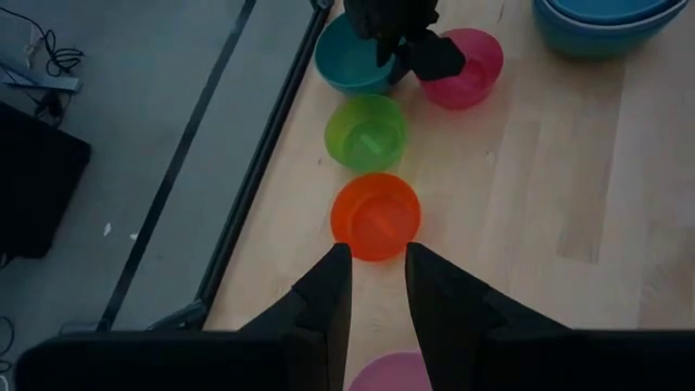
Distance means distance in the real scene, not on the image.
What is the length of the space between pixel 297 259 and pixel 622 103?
484mm

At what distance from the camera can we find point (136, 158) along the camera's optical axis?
5.625 feet

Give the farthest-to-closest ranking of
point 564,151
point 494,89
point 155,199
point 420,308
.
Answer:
point 155,199 → point 494,89 → point 564,151 → point 420,308

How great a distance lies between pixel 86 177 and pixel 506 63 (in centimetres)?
201.3

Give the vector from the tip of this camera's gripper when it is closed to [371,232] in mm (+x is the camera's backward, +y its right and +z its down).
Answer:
(-380, 20, 28)

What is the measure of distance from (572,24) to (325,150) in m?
0.369

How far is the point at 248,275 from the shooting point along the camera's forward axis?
52.3 centimetres

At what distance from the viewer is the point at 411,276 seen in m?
0.097

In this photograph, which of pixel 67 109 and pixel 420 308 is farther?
pixel 67 109

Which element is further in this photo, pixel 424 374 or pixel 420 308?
pixel 424 374

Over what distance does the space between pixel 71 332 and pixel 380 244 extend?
165.7cm

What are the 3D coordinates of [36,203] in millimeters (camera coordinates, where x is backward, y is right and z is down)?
(-1603, -1448, 22)

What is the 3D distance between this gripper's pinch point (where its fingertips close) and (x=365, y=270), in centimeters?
37.5

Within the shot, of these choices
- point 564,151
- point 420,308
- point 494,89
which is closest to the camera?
point 420,308

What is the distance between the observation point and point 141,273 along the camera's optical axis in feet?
4.843

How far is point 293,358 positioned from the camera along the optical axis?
0.125 ft

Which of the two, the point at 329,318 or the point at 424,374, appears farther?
the point at 424,374

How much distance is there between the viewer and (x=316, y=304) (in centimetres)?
6.8

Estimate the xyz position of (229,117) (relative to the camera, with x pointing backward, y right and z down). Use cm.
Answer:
(-163.1, -56.1, -37.7)

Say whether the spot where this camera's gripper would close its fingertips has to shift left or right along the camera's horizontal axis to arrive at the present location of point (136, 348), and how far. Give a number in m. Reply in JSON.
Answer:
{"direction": "left", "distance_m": 0.032}

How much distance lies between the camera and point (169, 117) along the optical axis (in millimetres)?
1743

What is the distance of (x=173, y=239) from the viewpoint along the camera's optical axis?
149.0 centimetres

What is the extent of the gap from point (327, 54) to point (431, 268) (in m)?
0.526

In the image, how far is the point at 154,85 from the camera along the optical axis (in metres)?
1.857

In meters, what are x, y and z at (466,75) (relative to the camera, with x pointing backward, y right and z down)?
(-0.527, 0.175, -0.186)

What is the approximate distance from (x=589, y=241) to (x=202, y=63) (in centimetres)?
189.8

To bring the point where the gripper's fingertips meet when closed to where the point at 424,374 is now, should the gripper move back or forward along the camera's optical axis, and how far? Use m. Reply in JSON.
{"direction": "forward", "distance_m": 0.282}
